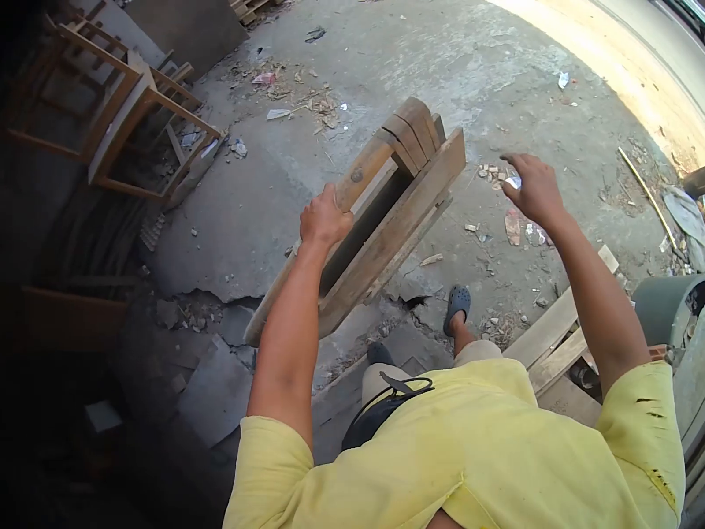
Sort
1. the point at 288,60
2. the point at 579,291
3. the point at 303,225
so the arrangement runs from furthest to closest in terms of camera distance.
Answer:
the point at 288,60
the point at 303,225
the point at 579,291

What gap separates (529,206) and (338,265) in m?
0.479

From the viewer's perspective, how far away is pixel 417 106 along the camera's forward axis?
43.1 cm

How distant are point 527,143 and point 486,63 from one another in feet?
2.092

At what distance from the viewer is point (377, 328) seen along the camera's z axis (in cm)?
134.6

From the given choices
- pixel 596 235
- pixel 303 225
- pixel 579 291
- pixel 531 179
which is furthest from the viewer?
pixel 596 235

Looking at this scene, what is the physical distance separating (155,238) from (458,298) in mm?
2148

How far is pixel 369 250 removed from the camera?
69.6 centimetres

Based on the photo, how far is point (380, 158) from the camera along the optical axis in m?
0.465

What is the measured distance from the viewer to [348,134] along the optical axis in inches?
57.80

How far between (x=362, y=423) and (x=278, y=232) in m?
1.256

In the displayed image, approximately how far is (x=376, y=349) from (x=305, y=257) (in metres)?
0.977

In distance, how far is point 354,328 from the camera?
1.373 m

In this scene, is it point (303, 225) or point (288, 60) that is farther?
point (288, 60)

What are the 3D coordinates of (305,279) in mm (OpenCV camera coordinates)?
(-69, 21, 398)

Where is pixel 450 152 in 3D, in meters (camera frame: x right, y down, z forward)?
(0.246, -0.290, 0.631)

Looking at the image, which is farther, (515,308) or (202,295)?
(202,295)

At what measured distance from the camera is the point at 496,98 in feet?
3.999

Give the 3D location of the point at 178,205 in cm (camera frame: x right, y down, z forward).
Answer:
(-129.0, -43.2, 169.9)

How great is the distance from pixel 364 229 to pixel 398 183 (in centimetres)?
14.2

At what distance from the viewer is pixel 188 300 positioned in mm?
1811

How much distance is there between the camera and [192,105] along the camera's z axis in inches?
68.50

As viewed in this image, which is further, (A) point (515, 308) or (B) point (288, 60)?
(B) point (288, 60)
